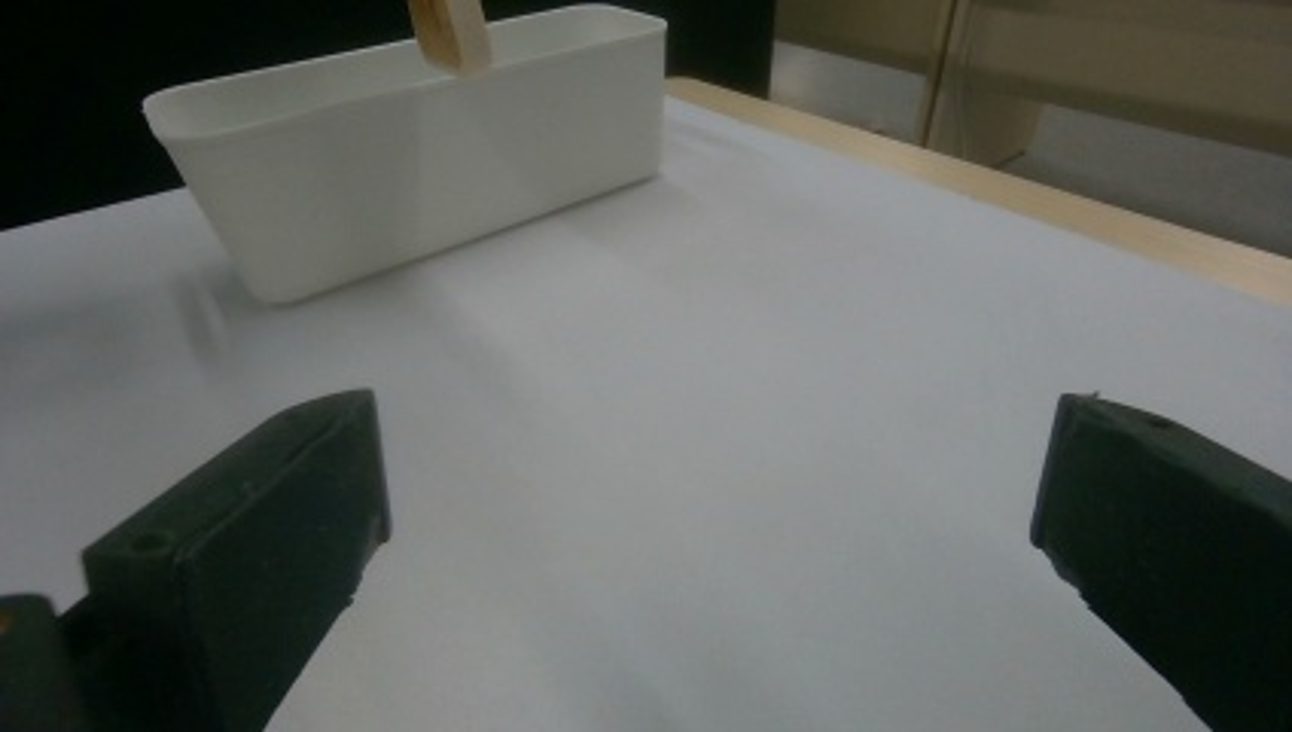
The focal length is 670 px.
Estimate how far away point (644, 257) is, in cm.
37.0
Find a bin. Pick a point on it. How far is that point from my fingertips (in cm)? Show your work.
Where the fingertips would meet: at (697, 404), depth: about 11.2 cm
Bin: at (412, 138), depth: about 33.8 cm
Ahead = object depth - fingertip depth = 33.8 - 11.2 = 22.6 cm
Right of the fingertips: about -12.8 cm
Down from the fingertips: about -12.2 cm
Total distance = sqrt(ahead^2 + right^2 + down^2) = sqrt(22.6^2 + (-12.8)^2 + (-12.2)^2) = 28.7 cm
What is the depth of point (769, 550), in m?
0.22
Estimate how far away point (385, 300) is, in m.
0.35
